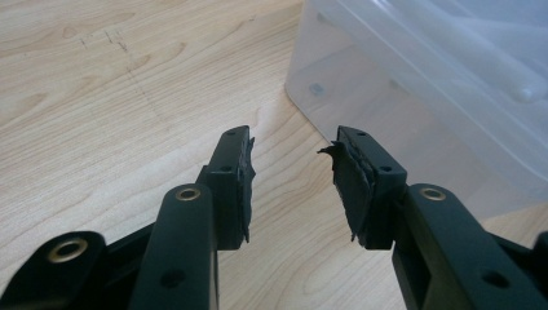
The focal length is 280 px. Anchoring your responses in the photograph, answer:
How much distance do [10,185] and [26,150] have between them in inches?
1.00

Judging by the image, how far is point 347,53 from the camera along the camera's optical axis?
0.165 meters

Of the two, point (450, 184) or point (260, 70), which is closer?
point (450, 184)

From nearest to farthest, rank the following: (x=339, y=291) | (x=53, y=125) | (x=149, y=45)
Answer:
(x=339, y=291)
(x=53, y=125)
(x=149, y=45)

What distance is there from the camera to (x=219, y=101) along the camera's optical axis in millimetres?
230

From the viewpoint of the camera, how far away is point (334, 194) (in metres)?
0.205

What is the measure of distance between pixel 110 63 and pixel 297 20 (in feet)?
0.604

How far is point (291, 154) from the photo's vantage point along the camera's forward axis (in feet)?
0.708

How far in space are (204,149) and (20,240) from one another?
0.396ft

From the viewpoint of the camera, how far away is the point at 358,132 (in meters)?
0.106

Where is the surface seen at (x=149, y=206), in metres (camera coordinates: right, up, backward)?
(-0.082, -0.033, -0.183)

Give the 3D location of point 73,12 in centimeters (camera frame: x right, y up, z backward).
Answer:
(-18.4, 13.1, -25.4)

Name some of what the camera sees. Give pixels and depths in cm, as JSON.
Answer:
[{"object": "box", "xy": [415, 97], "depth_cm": 13.5}]

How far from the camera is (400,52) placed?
0.438 feet

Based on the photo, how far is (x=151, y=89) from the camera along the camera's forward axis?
22.6cm

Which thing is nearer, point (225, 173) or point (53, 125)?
point (225, 173)

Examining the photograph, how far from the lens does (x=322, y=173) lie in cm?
21.2

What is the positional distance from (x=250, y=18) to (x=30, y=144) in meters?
0.214
